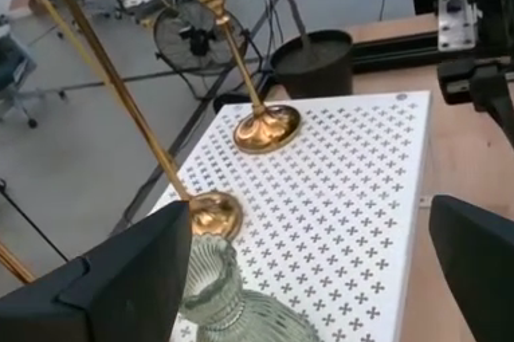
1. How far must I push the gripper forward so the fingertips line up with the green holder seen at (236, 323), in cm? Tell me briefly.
6.3 cm in the pointing direction.
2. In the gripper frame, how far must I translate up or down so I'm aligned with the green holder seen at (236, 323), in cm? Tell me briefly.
9.5 cm down in the wrist view.
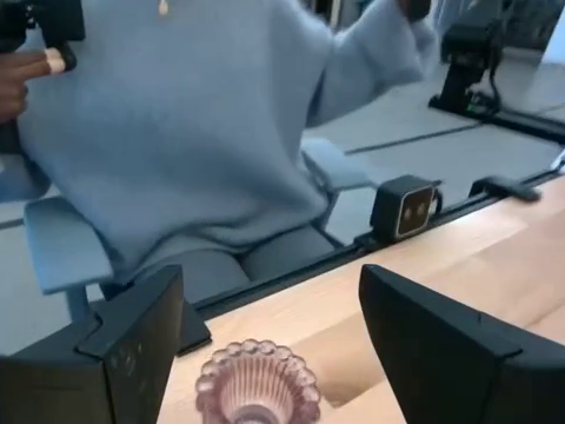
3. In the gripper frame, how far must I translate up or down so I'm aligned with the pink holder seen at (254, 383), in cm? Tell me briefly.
3.8 cm down in the wrist view.
